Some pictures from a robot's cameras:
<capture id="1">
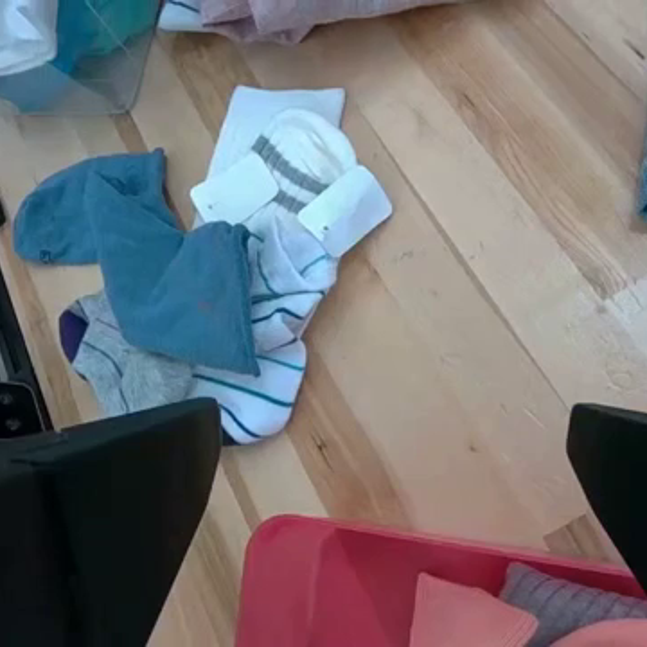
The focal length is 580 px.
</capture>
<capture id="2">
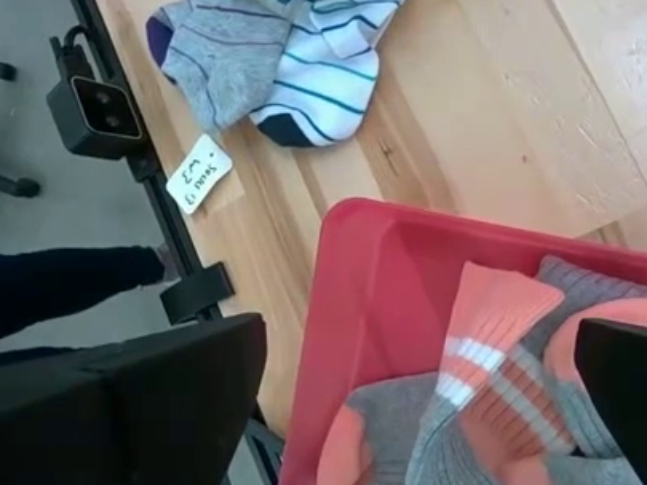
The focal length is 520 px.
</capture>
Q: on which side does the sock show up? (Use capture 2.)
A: left
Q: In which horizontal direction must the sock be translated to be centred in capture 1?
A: right
